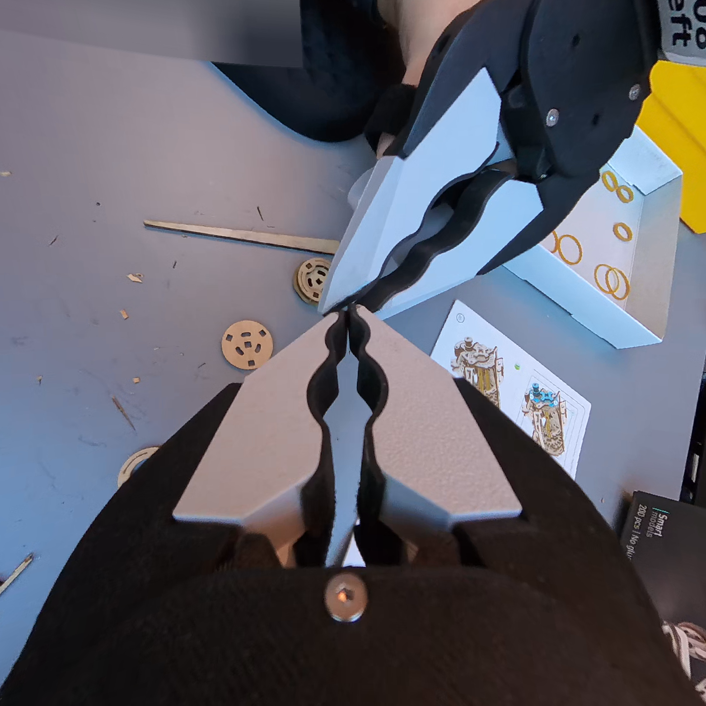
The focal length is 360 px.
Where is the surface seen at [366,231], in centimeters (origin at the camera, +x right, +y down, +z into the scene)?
(0.5, -4.6, 13.5)

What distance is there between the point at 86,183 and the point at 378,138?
0.462 feet

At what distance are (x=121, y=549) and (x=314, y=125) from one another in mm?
232

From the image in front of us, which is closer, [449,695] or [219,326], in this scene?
[449,695]

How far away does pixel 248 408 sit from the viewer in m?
0.088

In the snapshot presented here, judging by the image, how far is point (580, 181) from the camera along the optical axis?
0.160m

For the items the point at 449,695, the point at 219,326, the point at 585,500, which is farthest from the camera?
the point at 219,326

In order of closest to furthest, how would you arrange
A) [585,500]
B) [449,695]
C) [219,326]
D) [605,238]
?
[449,695] < [585,500] < [219,326] < [605,238]

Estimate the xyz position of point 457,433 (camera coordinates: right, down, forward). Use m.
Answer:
(0.023, 0.018, 0.081)

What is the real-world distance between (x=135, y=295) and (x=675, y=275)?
1.534 feet

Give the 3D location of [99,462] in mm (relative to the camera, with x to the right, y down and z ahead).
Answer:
(-110, 47, 158)

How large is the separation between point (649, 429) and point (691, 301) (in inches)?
6.30

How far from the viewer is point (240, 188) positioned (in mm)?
202

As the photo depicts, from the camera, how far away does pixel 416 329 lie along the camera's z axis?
233 mm

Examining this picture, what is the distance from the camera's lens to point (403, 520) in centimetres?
7.1

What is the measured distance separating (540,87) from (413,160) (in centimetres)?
5.4

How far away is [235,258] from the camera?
195mm

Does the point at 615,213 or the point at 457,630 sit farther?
the point at 615,213

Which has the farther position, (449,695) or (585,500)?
(585,500)

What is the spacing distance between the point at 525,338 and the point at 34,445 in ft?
0.947

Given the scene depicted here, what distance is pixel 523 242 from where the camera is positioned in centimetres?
16.3

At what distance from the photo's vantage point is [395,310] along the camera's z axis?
15.5cm

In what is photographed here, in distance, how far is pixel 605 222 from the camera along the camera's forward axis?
330 mm
